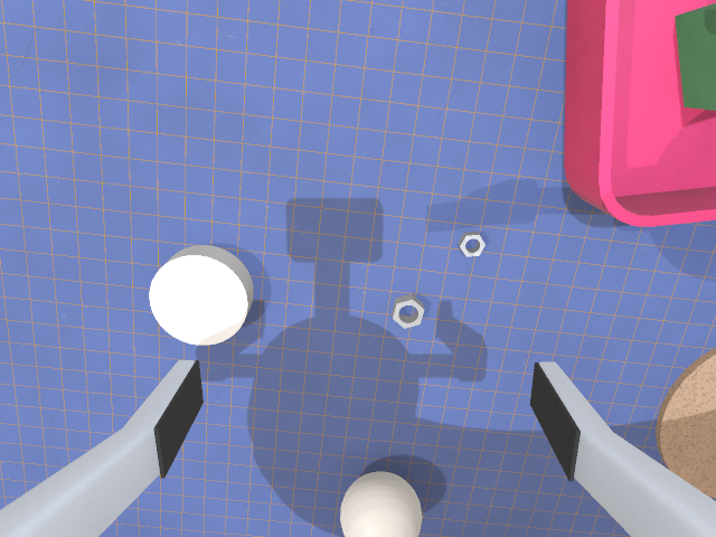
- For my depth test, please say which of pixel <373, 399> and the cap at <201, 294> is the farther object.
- Pixel <373, 399>
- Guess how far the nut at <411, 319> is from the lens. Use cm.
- 25 centimetres
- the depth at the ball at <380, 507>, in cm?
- 25 centimetres
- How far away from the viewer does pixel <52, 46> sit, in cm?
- 21 centimetres
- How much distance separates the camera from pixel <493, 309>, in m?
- 0.25 metres
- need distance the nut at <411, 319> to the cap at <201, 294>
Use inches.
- 4 inches
